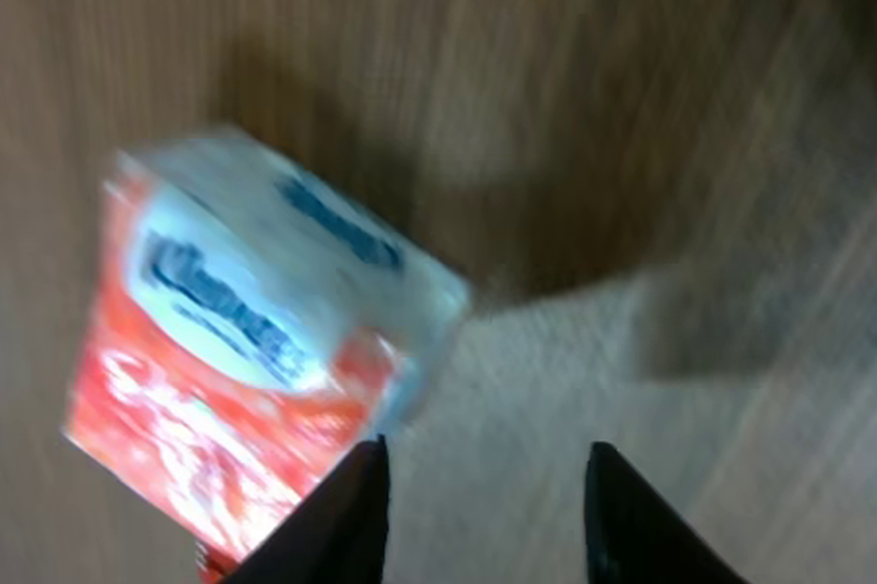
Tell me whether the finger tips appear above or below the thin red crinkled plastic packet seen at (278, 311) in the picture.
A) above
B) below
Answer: B)
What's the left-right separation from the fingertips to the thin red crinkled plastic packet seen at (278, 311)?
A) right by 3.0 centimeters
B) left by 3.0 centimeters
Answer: B)
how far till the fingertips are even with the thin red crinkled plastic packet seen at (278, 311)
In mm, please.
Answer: 7 millimeters.
